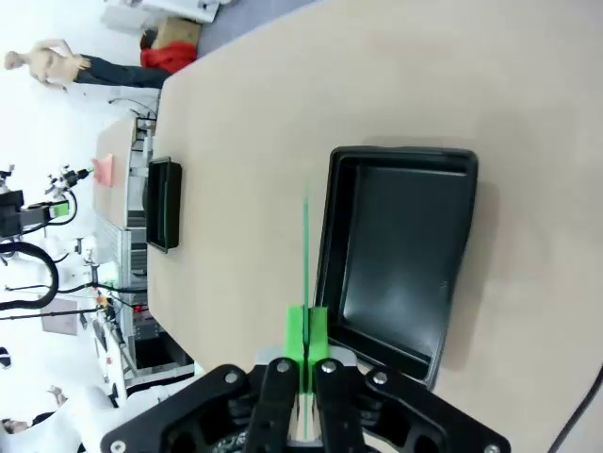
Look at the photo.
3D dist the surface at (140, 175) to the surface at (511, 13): 166.7 cm
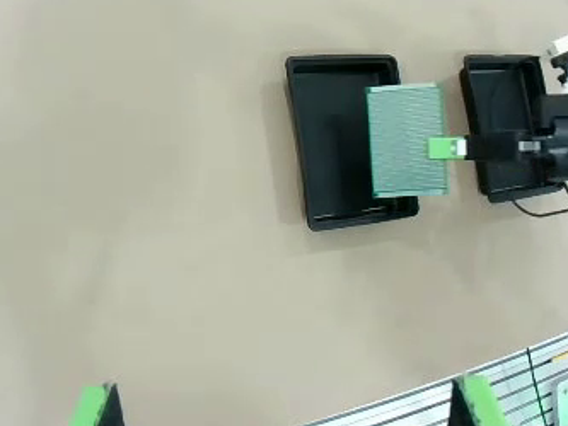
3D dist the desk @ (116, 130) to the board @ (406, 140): 29.9 cm
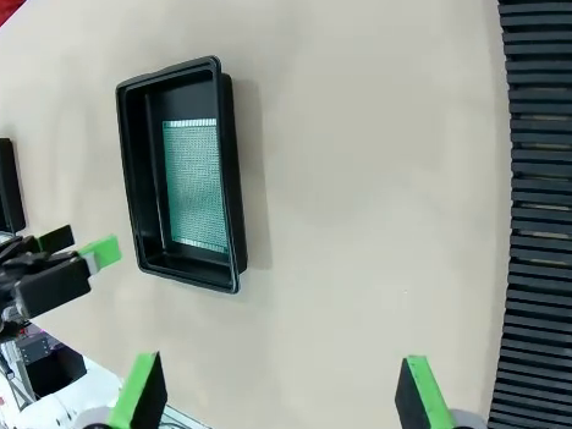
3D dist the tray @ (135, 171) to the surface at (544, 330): 37.0 cm
